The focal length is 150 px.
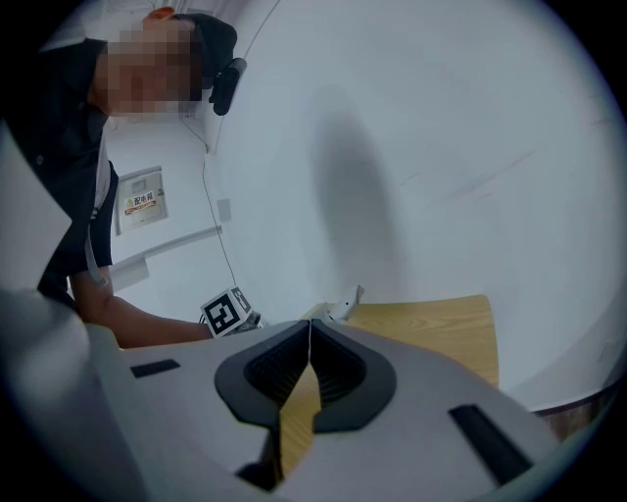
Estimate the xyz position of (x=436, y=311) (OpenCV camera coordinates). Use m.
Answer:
(0.284, 0.143, 0.272)

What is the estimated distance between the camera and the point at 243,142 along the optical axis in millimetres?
659

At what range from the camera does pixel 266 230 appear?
0.751m

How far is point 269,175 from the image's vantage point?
59.1 cm

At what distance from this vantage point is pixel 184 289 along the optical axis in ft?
2.846

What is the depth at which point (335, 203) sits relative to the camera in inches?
16.58

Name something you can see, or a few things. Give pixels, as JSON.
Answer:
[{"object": "white wall", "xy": [460, 148]}]

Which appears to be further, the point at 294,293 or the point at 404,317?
the point at 294,293

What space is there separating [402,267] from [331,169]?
328 millimetres

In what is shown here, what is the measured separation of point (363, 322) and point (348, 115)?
1.833 ft

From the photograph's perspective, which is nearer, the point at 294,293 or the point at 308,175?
the point at 308,175

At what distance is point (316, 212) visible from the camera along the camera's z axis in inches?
18.91

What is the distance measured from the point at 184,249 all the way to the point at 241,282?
0.523 metres

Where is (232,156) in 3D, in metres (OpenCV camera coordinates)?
(-0.528, -0.606, 0.791)

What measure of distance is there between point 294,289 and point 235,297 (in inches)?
21.44

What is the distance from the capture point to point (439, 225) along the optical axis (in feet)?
0.836

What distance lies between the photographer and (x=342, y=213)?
417mm

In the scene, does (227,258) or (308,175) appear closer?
(308,175)
